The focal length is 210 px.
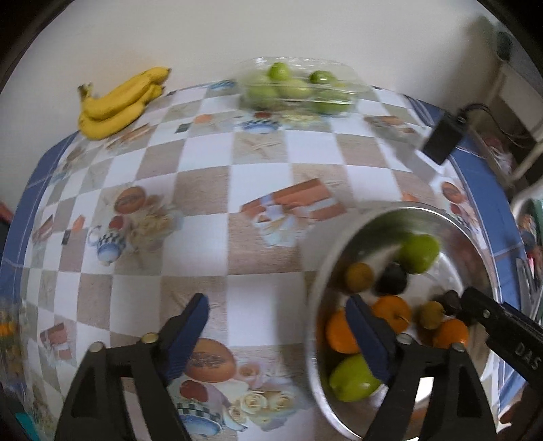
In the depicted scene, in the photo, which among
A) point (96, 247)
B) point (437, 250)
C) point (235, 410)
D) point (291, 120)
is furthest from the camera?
point (291, 120)

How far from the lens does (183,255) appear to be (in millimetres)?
181

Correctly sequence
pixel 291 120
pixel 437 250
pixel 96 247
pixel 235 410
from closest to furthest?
pixel 235 410, pixel 437 250, pixel 96 247, pixel 291 120

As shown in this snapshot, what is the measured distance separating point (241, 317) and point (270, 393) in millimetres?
70

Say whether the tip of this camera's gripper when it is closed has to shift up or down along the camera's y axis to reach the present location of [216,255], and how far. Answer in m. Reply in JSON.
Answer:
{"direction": "up", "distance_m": 0.020}

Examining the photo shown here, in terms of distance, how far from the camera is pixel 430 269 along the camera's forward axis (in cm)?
17.5

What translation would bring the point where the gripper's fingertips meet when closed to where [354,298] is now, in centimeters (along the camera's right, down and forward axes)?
(4.3, -0.3, -2.7)

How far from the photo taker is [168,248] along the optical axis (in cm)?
18.4

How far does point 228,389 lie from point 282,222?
15.7cm

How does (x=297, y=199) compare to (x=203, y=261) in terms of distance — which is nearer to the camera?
(x=203, y=261)

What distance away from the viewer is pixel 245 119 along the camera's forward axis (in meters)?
0.255

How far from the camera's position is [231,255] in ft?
0.596

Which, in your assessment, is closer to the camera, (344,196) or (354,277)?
(354,277)

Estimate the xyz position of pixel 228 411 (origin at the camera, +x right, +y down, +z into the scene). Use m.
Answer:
(-0.039, 0.144, 0.126)

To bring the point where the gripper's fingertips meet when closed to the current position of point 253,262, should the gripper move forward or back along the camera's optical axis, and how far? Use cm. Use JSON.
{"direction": "forward", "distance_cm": 4.9}

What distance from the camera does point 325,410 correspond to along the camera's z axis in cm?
10.4

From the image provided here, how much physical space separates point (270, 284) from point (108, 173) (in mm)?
281

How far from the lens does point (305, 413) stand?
127 mm

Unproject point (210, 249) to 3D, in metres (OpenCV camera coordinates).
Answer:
(-0.059, 0.010, 0.183)

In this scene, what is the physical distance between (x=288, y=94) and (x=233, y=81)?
0.556ft

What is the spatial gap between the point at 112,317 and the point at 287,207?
0.214 metres

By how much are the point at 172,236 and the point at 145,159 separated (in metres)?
0.136

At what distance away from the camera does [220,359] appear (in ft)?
0.480

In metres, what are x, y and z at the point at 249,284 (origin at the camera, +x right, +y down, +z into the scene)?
(-0.021, 0.038, 0.172)

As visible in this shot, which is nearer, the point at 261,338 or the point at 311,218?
the point at 261,338

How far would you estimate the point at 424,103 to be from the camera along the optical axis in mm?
326

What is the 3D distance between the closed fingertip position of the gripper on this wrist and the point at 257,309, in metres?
0.043
